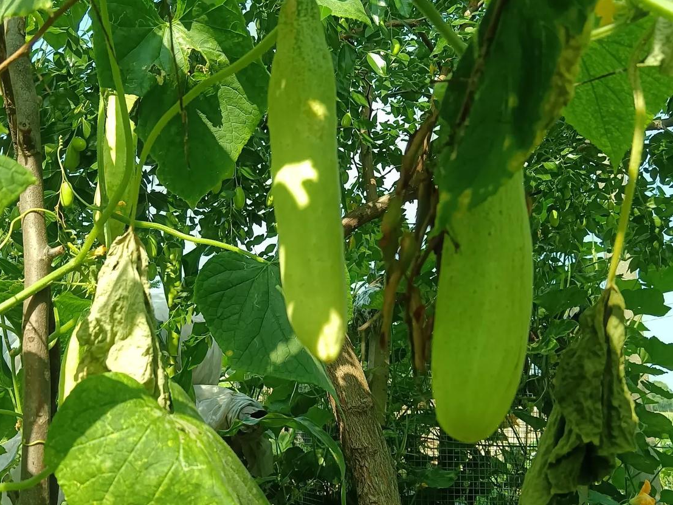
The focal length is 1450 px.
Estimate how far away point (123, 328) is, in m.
0.931
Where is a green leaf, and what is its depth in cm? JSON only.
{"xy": [171, 503], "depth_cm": 84.5}
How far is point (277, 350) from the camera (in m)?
1.452
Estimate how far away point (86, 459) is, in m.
0.851
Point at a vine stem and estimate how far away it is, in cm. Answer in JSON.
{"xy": [633, 160], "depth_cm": 80.7}
